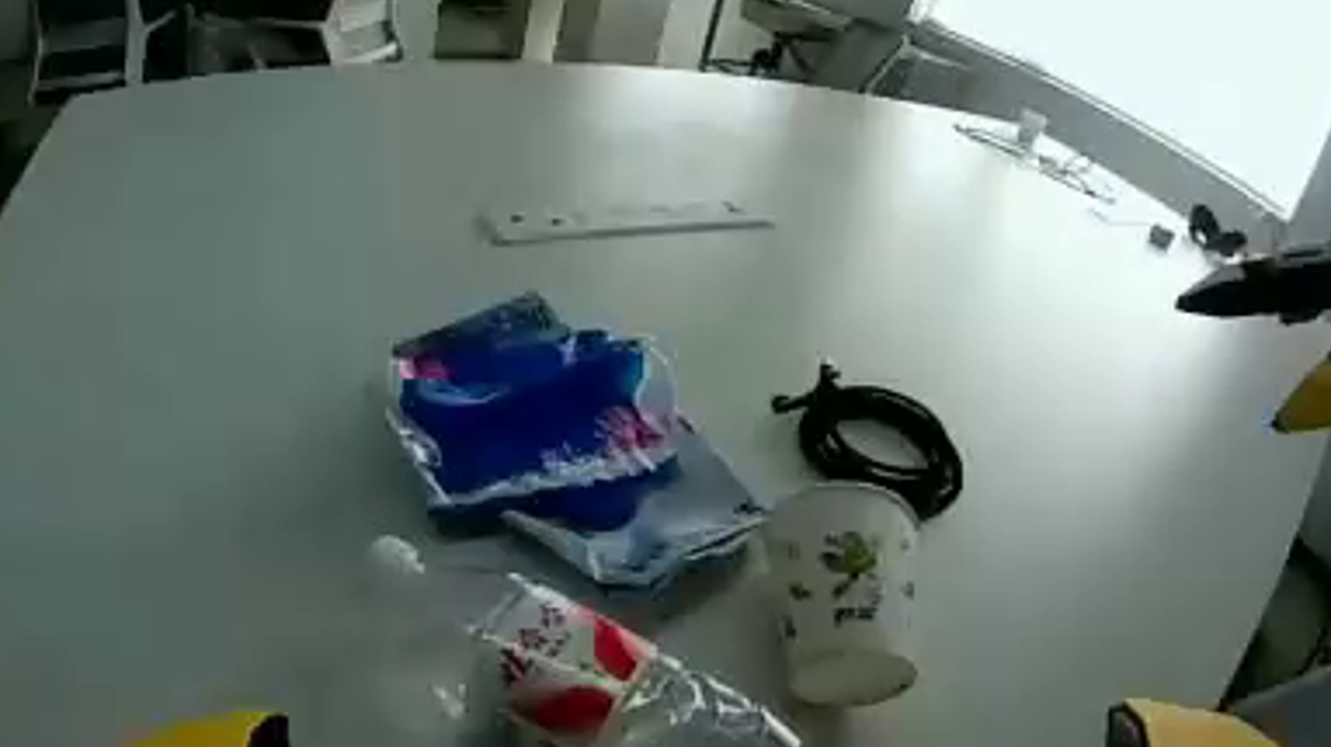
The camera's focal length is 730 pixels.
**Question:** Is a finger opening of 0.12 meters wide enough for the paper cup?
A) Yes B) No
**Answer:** A

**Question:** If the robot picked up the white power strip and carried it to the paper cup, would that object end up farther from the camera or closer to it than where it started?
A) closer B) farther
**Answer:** A

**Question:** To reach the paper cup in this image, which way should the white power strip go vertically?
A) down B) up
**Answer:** A

